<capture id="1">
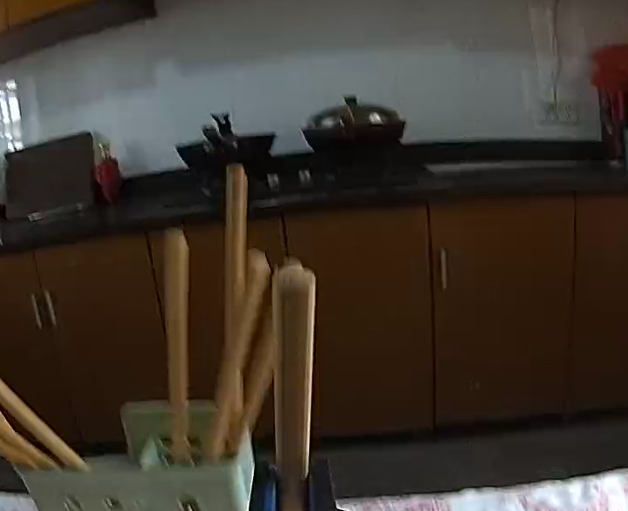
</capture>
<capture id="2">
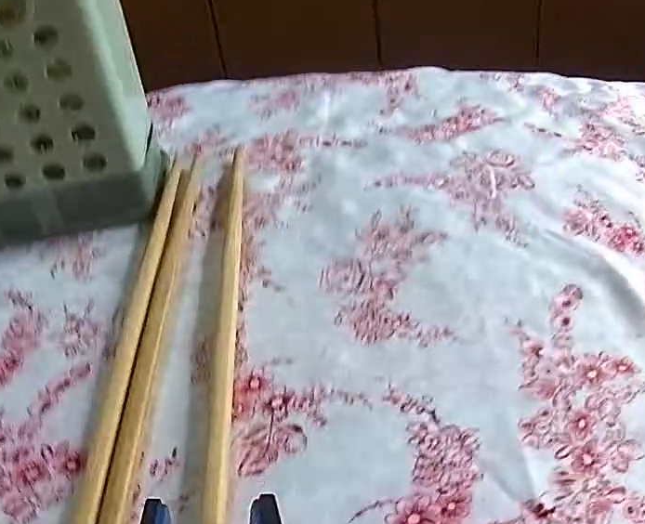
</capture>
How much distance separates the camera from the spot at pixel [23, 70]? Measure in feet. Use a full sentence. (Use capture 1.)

Along the camera's viewing axis, the spot at pixel [23, 70] is 6.3 ft out.

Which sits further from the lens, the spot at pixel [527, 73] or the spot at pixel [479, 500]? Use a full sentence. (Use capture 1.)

Seen from the camera, of the spot at pixel [479, 500] and the spot at pixel [527, 73] the further one is the spot at pixel [527, 73].

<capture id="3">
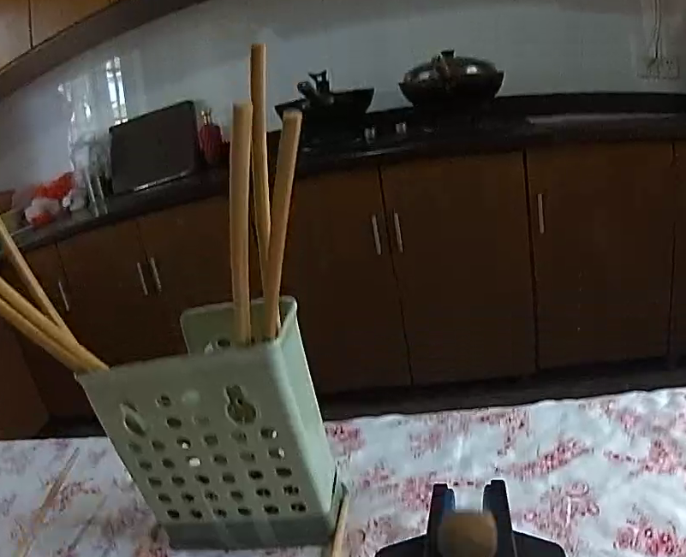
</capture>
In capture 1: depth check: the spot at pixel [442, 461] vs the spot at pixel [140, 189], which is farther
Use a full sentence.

Comparing how far the spot at pixel [442, 461] and the spot at pixel [140, 189] are from the camera, the farther is the spot at pixel [140, 189].

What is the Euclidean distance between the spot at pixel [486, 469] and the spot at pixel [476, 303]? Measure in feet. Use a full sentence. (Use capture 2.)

The direct distance between the spot at pixel [486, 469] and the spot at pixel [476, 303] works out to 0.2 ft.

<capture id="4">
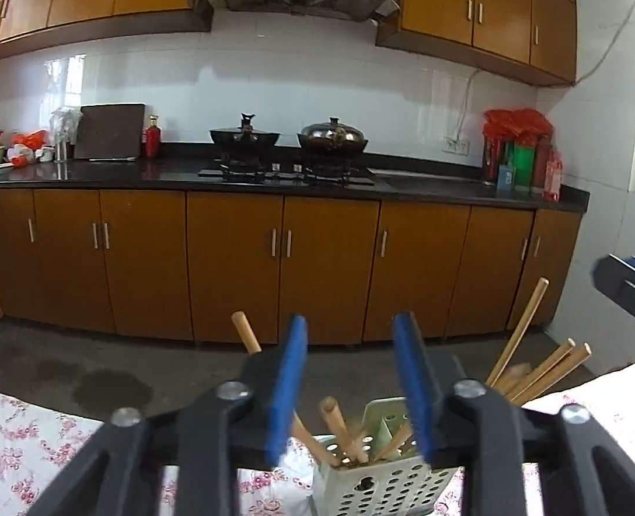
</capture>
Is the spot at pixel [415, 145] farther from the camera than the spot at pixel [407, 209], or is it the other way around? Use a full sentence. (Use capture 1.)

Of the spot at pixel [415, 145] and the spot at pixel [407, 209], the more remote from the camera is the spot at pixel [415, 145].

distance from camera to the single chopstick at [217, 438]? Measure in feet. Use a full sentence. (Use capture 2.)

The distance from the camera to the single chopstick at [217, 438] is 0.5 ft.

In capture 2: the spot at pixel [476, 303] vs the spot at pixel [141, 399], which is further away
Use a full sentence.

Between the spot at pixel [476, 303] and the spot at pixel [141, 399], the object deeper in the scene is the spot at pixel [476, 303].

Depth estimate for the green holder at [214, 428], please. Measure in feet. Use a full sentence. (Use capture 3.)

The distance from the camera to the green holder at [214, 428] comes out to 0.9 ft.

